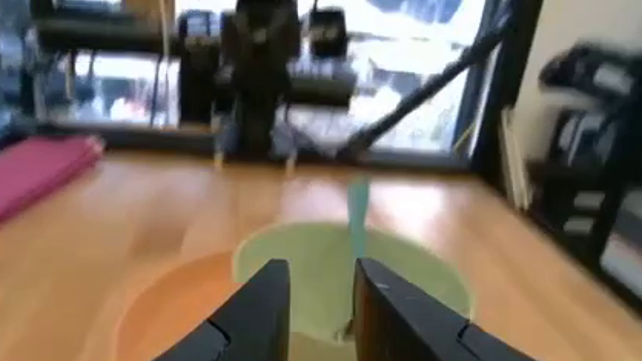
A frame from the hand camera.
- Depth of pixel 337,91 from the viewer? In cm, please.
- 107.7 cm from the camera.
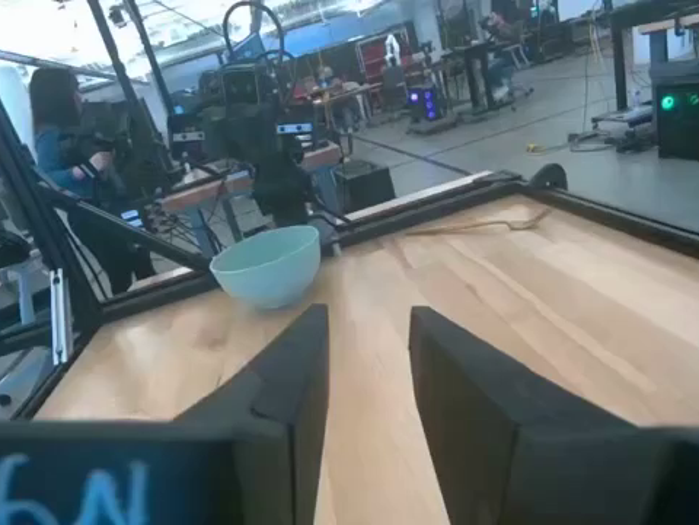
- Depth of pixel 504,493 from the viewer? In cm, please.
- 6.4 cm from the camera.
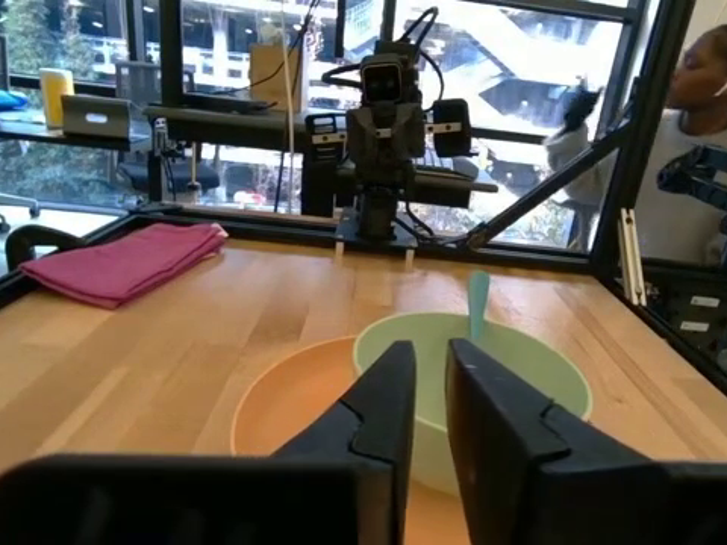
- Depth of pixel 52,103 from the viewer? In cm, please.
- 188.9 cm from the camera.
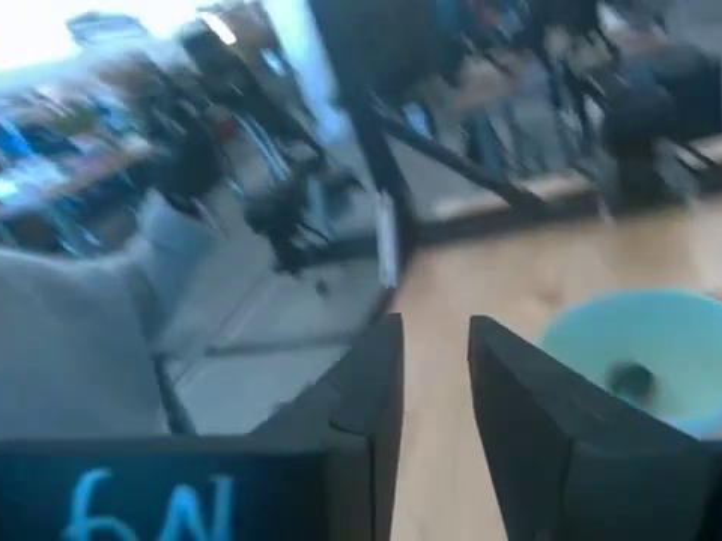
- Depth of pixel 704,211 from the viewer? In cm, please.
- 60.7 cm from the camera.
